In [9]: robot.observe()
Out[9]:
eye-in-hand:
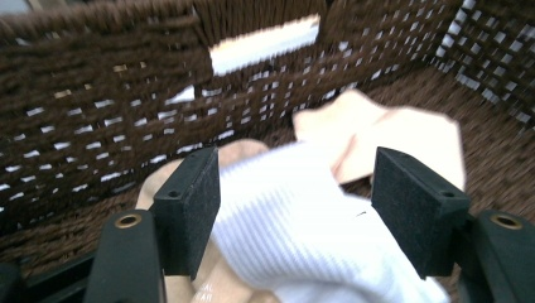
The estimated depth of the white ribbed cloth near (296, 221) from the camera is thirteen centimetres.
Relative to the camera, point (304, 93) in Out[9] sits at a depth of twenty-one centimetres.
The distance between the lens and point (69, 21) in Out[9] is eleven centimetres.
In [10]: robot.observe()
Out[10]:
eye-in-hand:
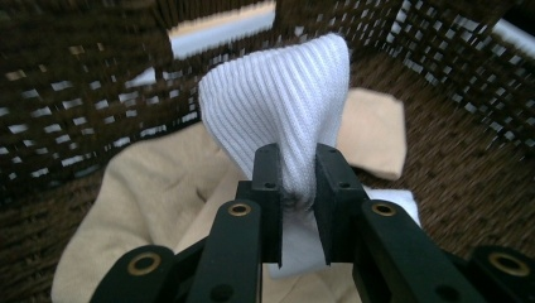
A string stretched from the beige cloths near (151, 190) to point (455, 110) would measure twenty-seven centimetres.
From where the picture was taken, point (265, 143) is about twelve centimetres away.
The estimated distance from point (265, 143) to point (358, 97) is fourteen centimetres.
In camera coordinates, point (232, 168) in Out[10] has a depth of eighteen centimetres.
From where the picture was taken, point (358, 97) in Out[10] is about twenty-three centimetres away.
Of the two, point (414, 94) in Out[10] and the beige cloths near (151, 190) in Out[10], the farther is point (414, 94) in Out[10].
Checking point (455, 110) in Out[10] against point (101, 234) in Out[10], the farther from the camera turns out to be point (455, 110) in Out[10].
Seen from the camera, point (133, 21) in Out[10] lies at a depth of fourteen centimetres.
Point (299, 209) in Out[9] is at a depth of thirteen centimetres.
